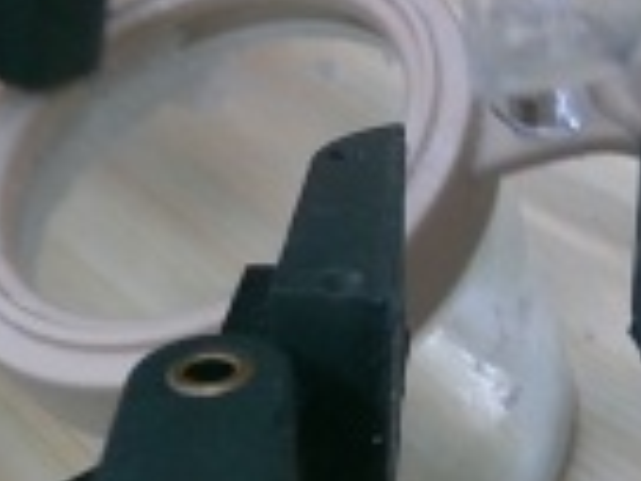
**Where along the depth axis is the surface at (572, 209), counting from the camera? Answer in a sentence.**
The distance between the lens and the surface at (572, 209) is 0.225 metres.

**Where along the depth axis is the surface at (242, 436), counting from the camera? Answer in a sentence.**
The distance between the lens and the surface at (242, 436) is 0.064 metres.

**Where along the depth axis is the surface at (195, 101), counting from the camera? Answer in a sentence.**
The distance between the lens and the surface at (195, 101) is 0.173 metres.

